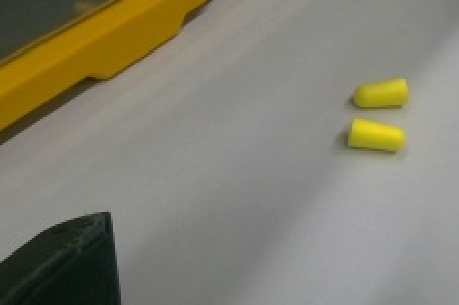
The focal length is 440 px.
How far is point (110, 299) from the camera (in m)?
0.083
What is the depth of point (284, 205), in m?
0.180
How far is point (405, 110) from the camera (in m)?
0.215
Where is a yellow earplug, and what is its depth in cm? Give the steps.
Pixel: (375, 136)
Edge pixels: (348, 132), (404, 139)
Apparent span = √((404 − 348)² + (139 − 132)²) = 56 px
Real span ≈ 2.5 cm
Distance from the camera = focal length × real span ÷ apparent span = 440 × 2.5 ÷ 56 = 19.6 cm
